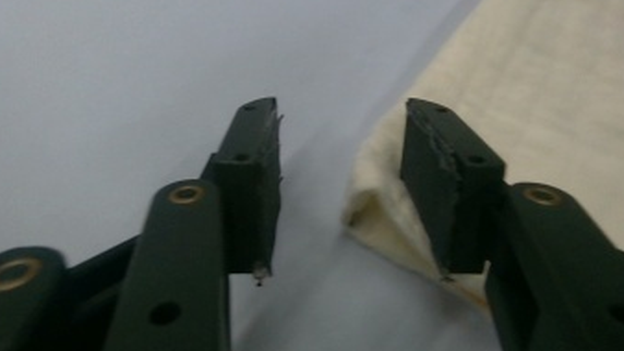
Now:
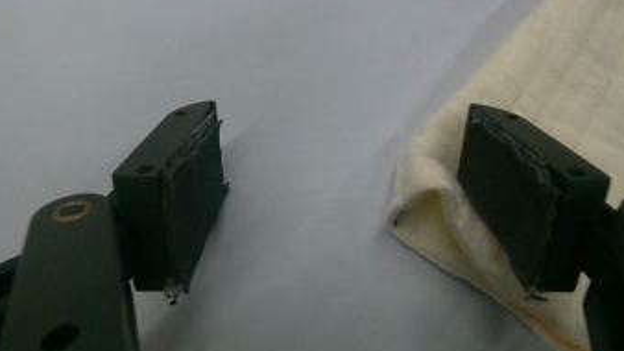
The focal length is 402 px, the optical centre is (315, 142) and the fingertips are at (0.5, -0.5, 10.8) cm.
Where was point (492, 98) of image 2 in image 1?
[436, 96]
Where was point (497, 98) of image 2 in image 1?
[442, 96]
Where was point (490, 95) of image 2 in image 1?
[435, 93]
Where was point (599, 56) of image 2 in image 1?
[537, 46]
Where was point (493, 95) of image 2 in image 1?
[438, 93]
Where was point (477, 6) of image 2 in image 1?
[432, 10]
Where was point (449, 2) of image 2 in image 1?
[406, 10]
